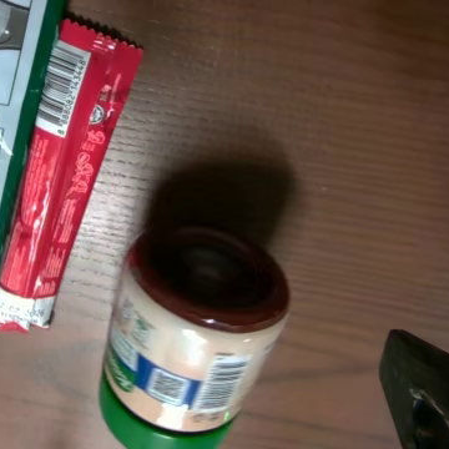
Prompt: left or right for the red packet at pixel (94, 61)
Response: Left

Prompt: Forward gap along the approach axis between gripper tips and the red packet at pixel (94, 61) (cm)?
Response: 8.7 centimeters

